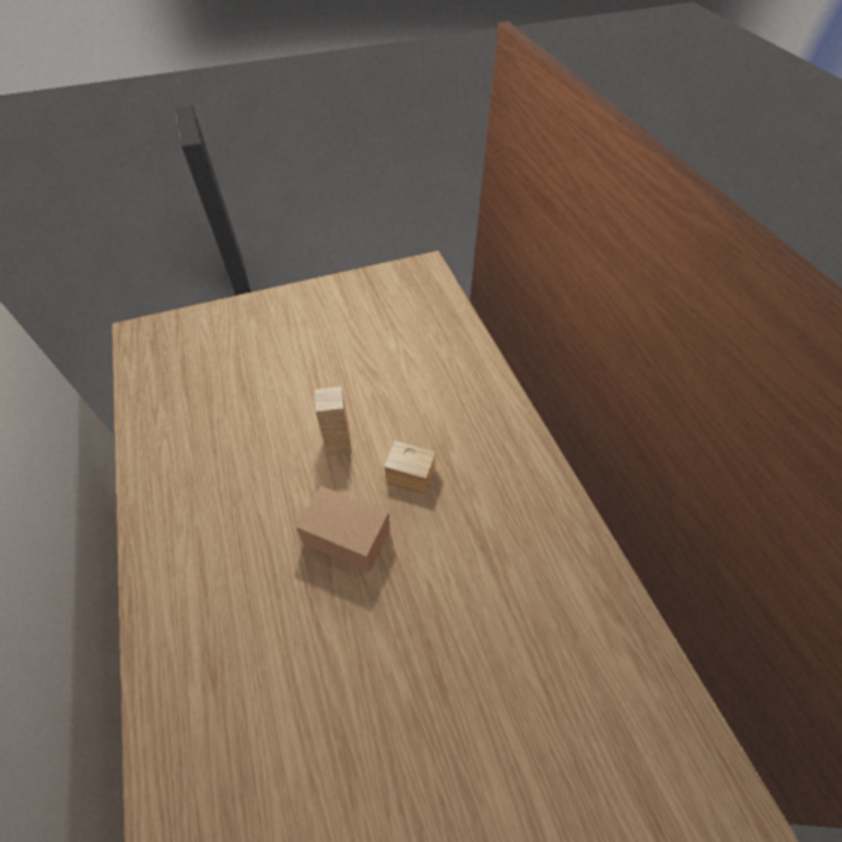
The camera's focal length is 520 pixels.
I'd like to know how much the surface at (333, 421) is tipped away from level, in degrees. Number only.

90

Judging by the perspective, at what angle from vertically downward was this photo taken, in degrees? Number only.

36

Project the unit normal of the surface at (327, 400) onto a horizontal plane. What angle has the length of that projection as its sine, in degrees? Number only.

0

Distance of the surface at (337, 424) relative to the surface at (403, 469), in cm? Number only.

13.2

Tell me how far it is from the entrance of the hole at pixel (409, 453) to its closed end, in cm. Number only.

0.4

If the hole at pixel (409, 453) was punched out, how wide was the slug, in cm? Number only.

2.2

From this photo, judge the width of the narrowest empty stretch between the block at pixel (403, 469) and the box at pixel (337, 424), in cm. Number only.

7.8

